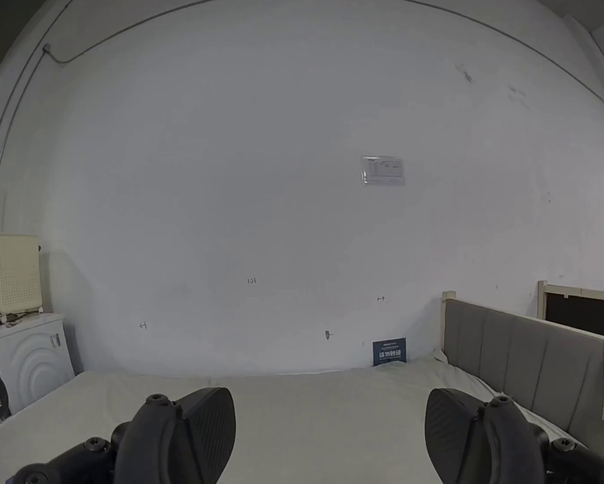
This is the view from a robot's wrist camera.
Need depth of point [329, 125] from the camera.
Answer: 1.24 m
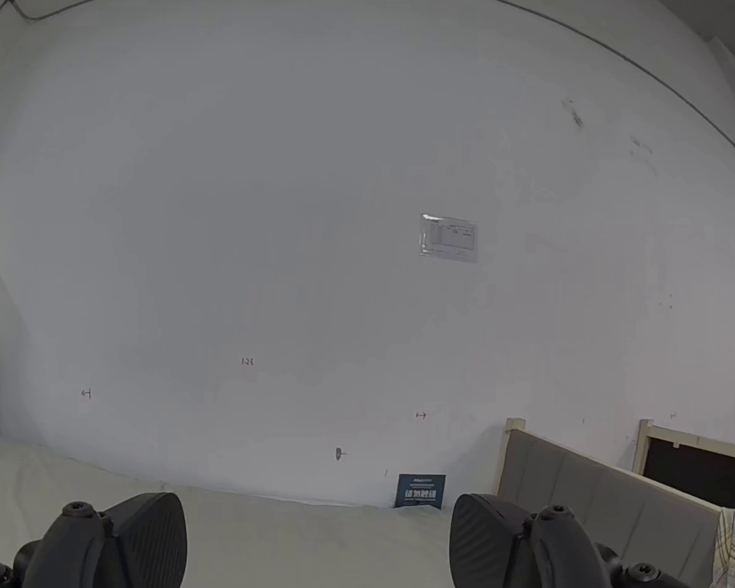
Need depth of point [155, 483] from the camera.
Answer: 0.92 m
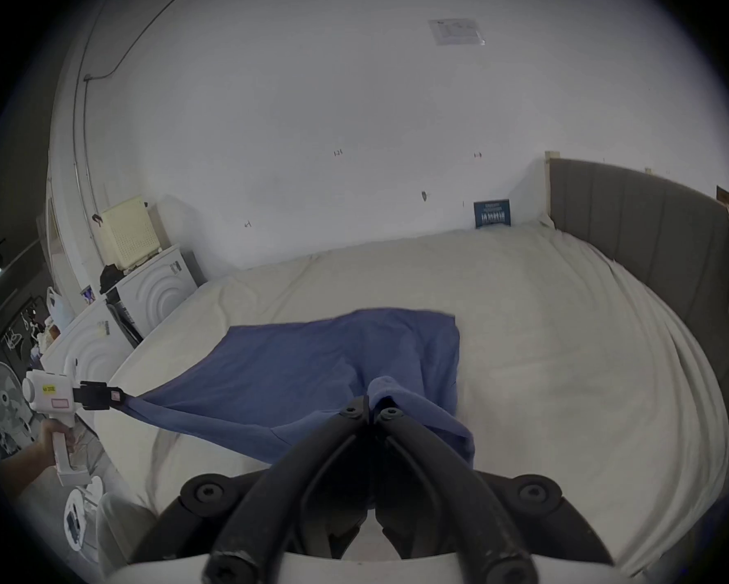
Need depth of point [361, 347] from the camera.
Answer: 0.45 m
